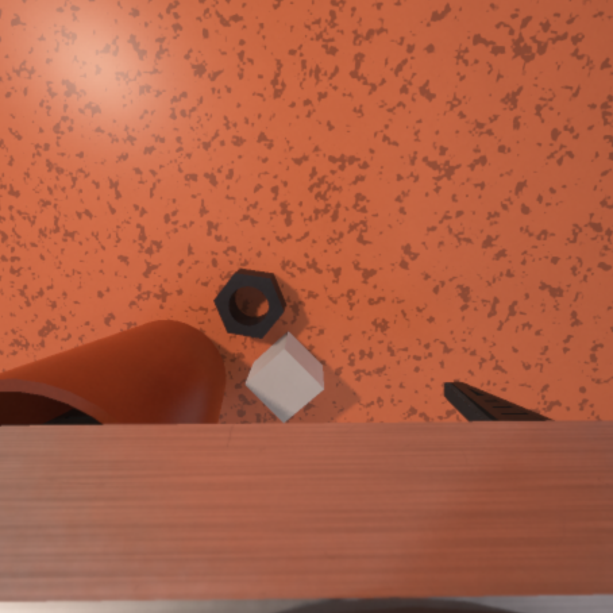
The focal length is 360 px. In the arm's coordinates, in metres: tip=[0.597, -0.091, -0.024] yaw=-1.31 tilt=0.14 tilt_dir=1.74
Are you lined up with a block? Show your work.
Block: at (286, 377)
Where the gripper would land: (293, 373)
Gap right in the image ≈ -0.002 m
Gap up in the image ≈ -0.001 m
Image right, in the arm's axes = (cos(yaw), sin(yaw)) = (cos(-1.31), sin(-1.31)) = (0.258, -0.966)
Image up, in the arm's axes = (-sin(yaw), cos(yaw)) = (0.966, 0.258)
Move = gap right · image right + gap up · image up = -0.002 · (0.258, -0.966) + (-0.001) · (0.966, 0.258) = (-0.001, 0.002) m
New position = tip + move = (0.597, -0.091) + (-0.001, 0.002) = (0.596, -0.089) m
Length of the move = √((-0.001)² + 0.002²) = 0.002 m
Lined up (within 0.02 m)? 0.002 < 0.02, so yes
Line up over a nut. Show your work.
Nut: at (238, 316)
Where the gripper would land: (293, 373)
Gap right in the image ≈ -0.024 m
Gap up in the image ≈ 0.018 m
Image right, in the arm's axes = (cos(yaw), sin(yaw)) = (cos(-1.31), sin(-1.31)) = (0.258, -0.966)
Image up, in the arm's axes = (-sin(yaw), cos(yaw)) = (0.966, 0.258)
Move = gap right · image right + gap up · image up = -0.024 · (0.258, -0.966) + 0.018 · (0.966, 0.258) = (0.011, 0.028) m
New position = tip + move = (0.597, -0.091) + (0.011, 0.028) = (0.608, -0.063) m
Length of the move = √(0.011² + 0.028²) = 0.030 m
Lined up before moving (within 0.02 m)? 0.030 ≥ 0.02, so no
